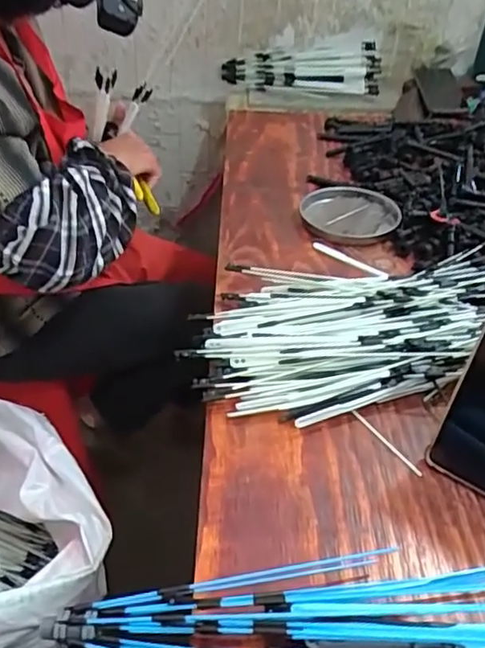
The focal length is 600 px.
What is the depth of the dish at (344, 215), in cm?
83.1
